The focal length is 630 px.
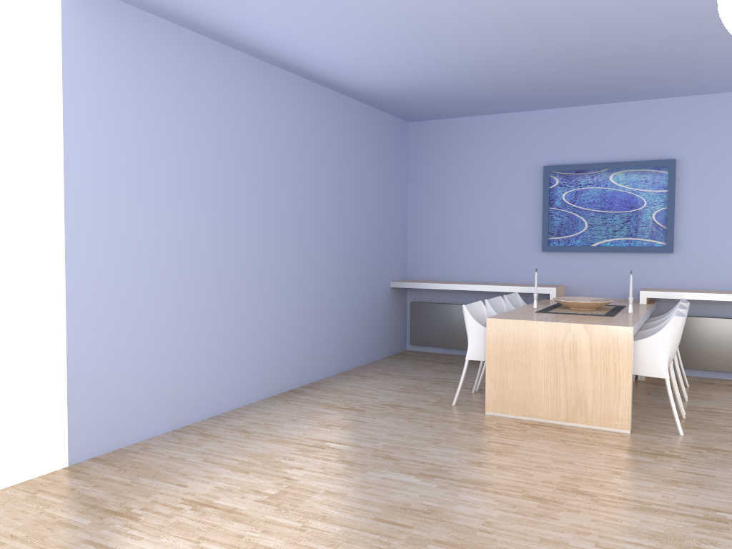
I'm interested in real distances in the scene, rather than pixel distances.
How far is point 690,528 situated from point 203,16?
3.91 m

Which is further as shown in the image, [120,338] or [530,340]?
[530,340]

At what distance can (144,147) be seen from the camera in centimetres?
397

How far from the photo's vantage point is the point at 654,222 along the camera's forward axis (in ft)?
20.3

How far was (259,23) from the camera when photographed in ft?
13.6

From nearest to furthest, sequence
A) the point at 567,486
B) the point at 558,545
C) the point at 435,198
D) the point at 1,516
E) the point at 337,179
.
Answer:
the point at 558,545
the point at 1,516
the point at 567,486
the point at 337,179
the point at 435,198

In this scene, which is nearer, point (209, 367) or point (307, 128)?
point (209, 367)

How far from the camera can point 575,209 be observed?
6536 mm

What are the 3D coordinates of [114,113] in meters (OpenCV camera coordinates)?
(-1.49, -0.96, 3.77)

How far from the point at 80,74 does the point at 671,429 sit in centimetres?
437

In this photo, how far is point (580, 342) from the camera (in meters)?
4.37

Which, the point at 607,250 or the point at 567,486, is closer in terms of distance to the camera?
the point at 567,486

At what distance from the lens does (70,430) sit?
3562 millimetres

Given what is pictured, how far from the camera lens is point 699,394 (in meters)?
5.37

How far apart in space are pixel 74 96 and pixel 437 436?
2995 mm

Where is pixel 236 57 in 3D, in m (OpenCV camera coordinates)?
(-0.96, -1.62, 4.73)

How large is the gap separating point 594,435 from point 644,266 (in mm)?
2718

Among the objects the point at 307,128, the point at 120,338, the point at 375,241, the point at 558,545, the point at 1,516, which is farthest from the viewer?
the point at 375,241

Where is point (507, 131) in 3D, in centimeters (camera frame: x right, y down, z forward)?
(155, -155, 691)

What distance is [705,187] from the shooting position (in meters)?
6.03

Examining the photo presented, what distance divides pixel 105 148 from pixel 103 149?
19 mm

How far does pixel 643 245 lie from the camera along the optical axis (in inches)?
246

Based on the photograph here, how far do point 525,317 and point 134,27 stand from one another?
331 centimetres
